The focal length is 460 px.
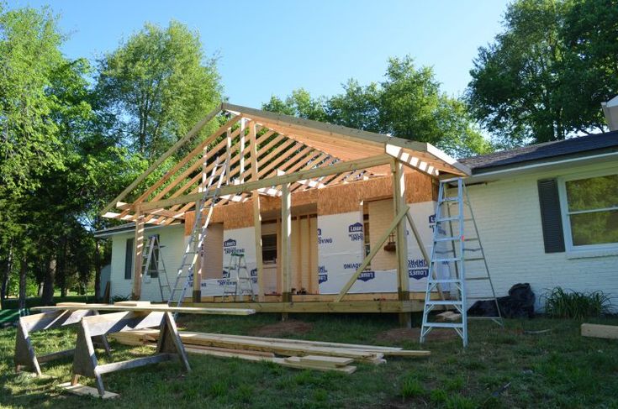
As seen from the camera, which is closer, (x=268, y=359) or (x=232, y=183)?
(x=268, y=359)

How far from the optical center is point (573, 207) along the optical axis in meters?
9.27

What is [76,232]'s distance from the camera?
22.4 metres

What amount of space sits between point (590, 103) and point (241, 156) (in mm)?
18807

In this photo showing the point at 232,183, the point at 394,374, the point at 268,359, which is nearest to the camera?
the point at 394,374

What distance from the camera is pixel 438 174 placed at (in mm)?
10062

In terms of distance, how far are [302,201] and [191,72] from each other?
1769 cm

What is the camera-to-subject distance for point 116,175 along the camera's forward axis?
22234mm

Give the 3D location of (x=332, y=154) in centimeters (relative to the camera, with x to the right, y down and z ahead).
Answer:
(65, -137, 1266)

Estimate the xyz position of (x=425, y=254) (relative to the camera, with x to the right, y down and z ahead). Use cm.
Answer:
(218, 93, 859)

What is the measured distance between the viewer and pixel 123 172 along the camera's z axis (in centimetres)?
2255

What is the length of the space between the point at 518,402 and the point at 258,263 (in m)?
7.29

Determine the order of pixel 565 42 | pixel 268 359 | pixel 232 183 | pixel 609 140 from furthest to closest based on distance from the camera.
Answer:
pixel 565 42
pixel 232 183
pixel 609 140
pixel 268 359

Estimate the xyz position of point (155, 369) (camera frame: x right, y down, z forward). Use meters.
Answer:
(-1.91, 2.06, 5.69)

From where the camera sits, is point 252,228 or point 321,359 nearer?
point 321,359

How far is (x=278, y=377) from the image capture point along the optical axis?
5066 mm

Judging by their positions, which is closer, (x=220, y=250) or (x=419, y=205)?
(x=419, y=205)

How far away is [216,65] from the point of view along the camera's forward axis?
2922 centimetres

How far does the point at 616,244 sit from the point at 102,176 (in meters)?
20.8

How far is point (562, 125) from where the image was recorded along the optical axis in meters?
24.3

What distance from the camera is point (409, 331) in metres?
7.55

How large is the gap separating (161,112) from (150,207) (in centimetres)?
1459

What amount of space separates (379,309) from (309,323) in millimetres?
1457
